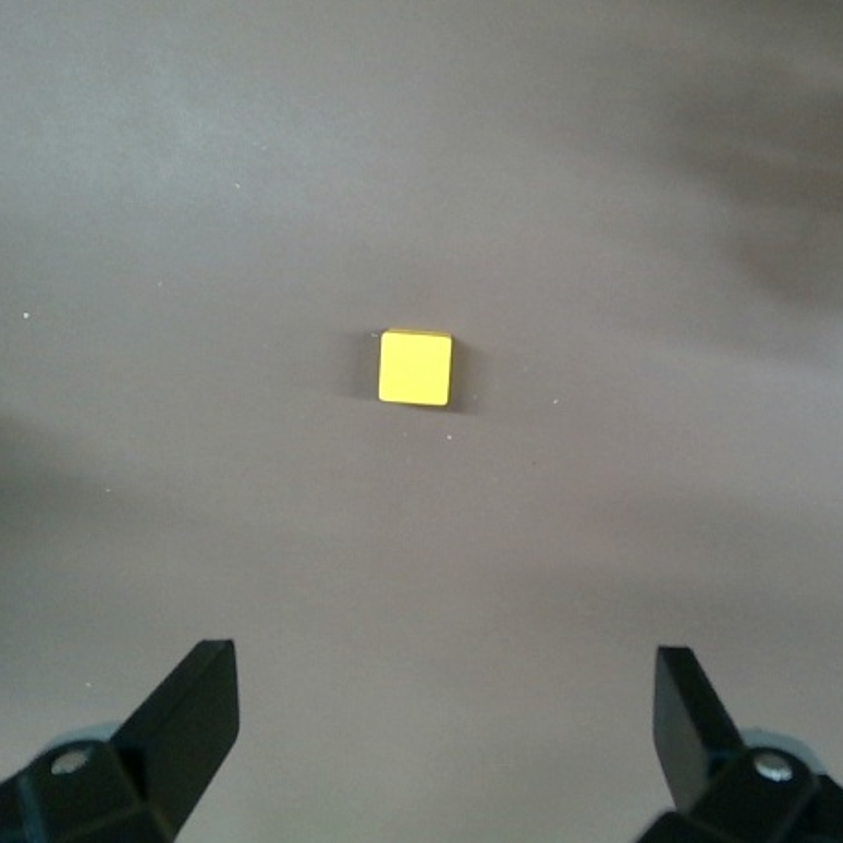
Input: Can I get the width of the block, in mm?
Output: 51 mm
Input: From this vantage point, how far off is the block, in mm?
Output: 509 mm
